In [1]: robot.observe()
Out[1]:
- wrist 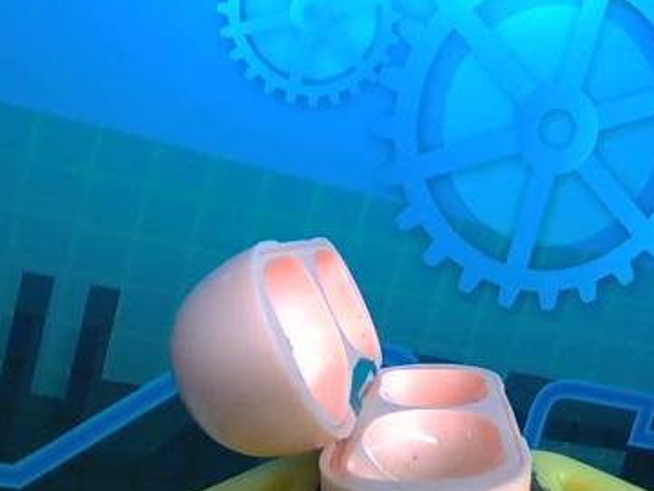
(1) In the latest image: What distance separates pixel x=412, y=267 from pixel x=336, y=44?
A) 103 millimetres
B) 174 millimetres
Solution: B
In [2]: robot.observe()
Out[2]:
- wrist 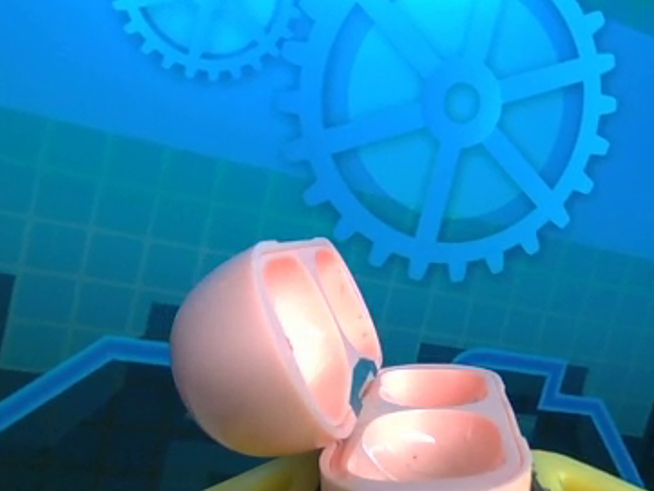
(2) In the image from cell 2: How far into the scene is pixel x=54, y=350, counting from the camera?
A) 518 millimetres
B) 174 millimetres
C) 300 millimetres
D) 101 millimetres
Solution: A
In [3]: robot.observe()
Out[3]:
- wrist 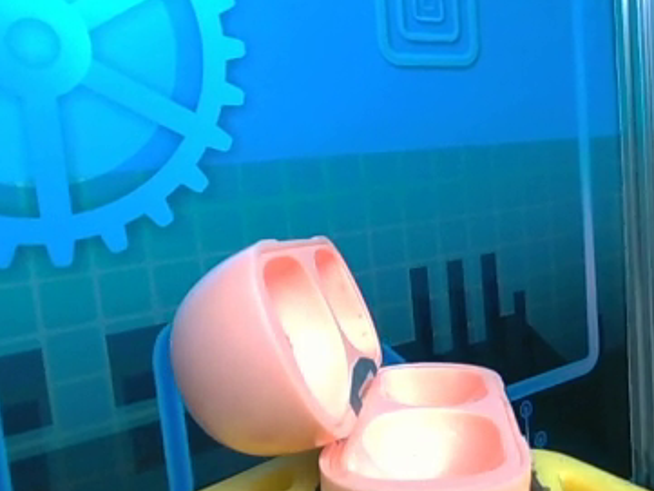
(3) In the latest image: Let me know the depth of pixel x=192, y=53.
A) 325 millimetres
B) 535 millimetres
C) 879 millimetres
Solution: B
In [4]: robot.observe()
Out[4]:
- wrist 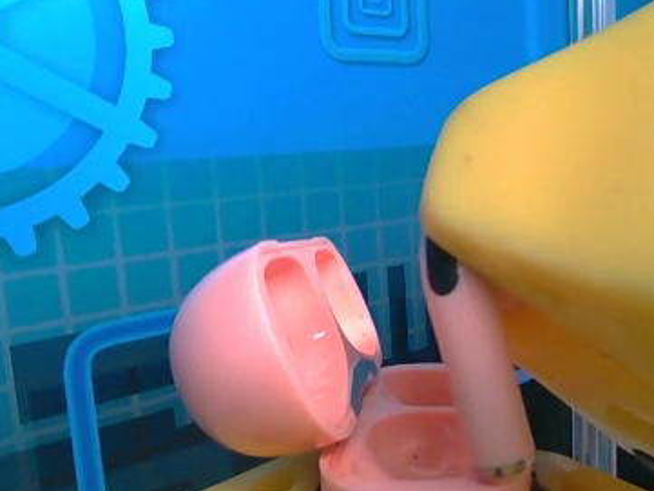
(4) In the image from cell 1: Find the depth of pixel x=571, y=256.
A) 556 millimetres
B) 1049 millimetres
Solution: A
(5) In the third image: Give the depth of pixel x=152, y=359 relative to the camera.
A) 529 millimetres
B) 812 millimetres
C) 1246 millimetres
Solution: A
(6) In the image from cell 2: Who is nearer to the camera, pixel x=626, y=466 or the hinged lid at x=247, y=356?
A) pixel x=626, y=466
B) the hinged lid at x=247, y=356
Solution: B
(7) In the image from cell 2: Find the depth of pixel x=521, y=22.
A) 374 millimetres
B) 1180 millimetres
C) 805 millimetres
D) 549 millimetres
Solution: D
